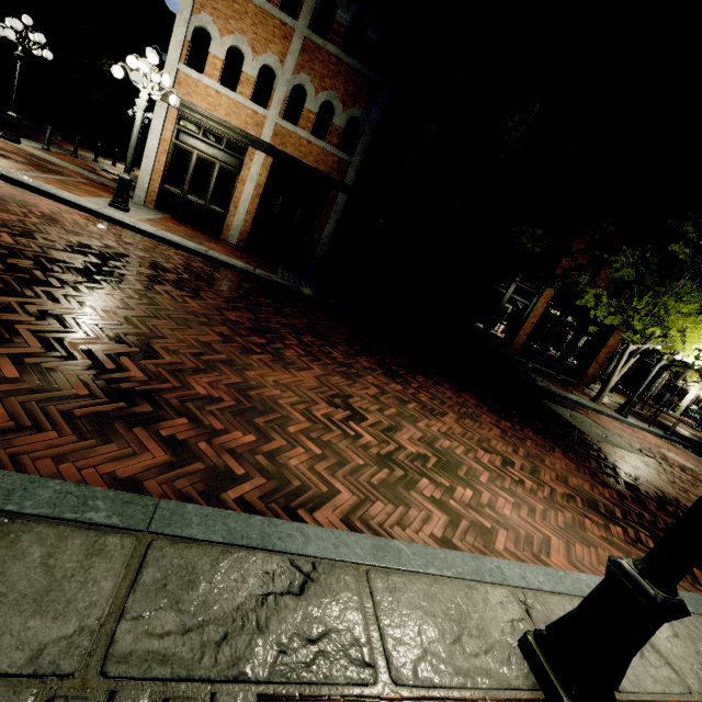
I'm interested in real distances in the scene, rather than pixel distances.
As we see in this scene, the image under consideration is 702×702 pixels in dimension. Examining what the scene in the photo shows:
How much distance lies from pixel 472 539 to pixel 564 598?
0.76 m

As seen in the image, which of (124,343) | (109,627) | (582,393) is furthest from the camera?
(582,393)

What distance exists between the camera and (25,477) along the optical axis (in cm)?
183

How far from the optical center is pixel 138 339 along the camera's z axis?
3891 millimetres

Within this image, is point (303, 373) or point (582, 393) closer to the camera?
point (303, 373)

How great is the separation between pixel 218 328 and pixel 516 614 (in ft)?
15.2

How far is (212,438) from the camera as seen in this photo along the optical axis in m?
2.94

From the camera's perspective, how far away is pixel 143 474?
7.66ft

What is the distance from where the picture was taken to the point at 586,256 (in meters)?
16.1

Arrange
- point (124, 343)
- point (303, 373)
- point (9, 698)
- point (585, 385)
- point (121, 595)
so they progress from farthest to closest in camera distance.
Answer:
1. point (585, 385)
2. point (303, 373)
3. point (124, 343)
4. point (121, 595)
5. point (9, 698)

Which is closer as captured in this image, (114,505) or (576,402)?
(114,505)

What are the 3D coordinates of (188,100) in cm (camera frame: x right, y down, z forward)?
(-496, -763, 1068)

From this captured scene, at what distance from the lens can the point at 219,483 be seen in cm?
254

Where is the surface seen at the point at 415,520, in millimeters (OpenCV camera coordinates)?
(564, 1489, 3084)

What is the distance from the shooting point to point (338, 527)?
2637 millimetres

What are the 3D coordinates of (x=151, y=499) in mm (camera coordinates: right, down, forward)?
(-1143, 853, 2016)

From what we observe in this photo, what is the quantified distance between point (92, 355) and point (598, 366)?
70.5 feet

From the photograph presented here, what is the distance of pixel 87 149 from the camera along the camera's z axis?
75.7 ft

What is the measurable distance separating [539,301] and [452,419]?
42.5 ft

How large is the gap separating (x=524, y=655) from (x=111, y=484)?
2.73m

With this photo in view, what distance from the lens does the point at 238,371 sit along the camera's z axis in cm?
420

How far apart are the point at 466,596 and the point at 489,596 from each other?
22 cm

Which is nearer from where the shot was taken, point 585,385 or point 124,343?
point 124,343
